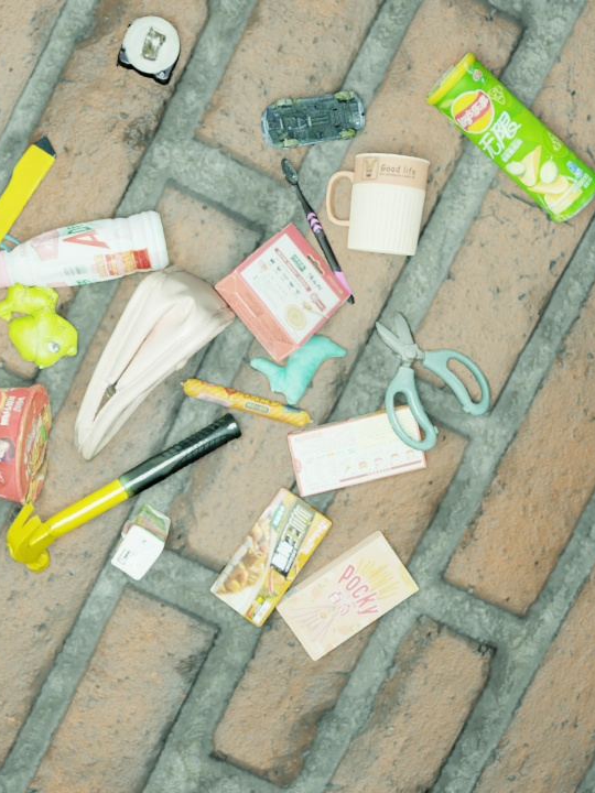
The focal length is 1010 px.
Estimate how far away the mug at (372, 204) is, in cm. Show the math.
Edges: (324, 204), (424, 204)
Actual size: about 11.4 cm
Size in the image = 424 - 324 = 100 px
Depth = focal length * actual size / size in the image = 1010 * 11.4 / 100 = 115.1 cm
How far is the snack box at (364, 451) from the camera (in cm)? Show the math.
Edges: (292, 464), (420, 432)
Actual size: about 15.8 cm
Size in the image = sqrt((420 - 292)^2 + (464 - 432)^2) = 132 px
Depth = focal length * actual size / size in the image = 1010 * 15.8 / 132 = 120.9 cm
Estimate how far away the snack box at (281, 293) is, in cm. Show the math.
Edges: (252, 253), (316, 332)
Actual size: about 11.7 cm
Size in the image = sqrt((316 - 252)^2 + (332 - 253)^2) = 102 px
Depth = focal length * actual size / size in the image = 1010 * 11.7 / 102 = 115.9 cm
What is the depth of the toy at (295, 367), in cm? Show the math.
Edges: (325, 336), (272, 390)
Actual size: about 9.0 cm
Size in the image = sqrt((325 - 272)^2 + (390 - 336)^2) = 76 px
Depth = focal length * actual size / size in the image = 1010 * 9.0 / 76 = 119.6 cm
